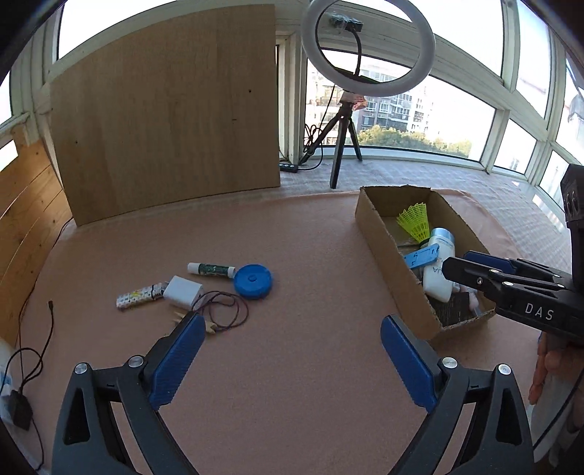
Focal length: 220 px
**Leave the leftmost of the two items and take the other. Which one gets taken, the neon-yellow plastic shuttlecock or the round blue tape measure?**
the neon-yellow plastic shuttlecock

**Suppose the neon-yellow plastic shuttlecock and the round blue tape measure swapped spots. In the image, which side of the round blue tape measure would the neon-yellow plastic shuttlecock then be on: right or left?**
left

